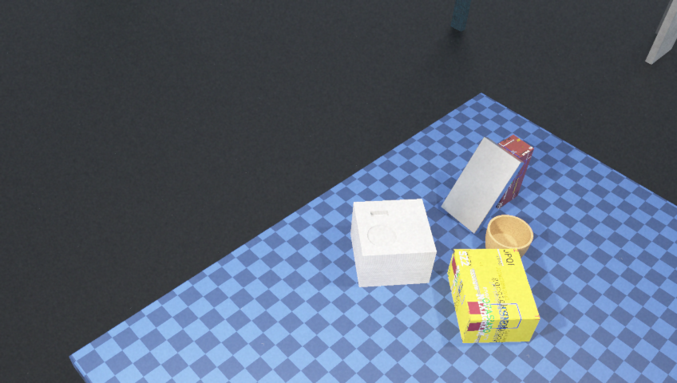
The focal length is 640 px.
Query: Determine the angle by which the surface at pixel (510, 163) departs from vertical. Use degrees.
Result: approx. 32 degrees
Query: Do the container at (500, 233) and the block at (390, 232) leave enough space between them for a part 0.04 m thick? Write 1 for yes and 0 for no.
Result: 1
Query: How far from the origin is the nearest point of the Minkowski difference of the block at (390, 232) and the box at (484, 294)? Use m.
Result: approx. 0.03 m
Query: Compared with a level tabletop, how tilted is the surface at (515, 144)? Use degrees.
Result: approx. 0 degrees
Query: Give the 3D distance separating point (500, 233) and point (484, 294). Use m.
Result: approx. 0.17 m
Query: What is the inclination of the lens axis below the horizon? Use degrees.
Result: approx. 45 degrees
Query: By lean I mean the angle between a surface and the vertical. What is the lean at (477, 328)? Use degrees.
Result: approx. 0 degrees
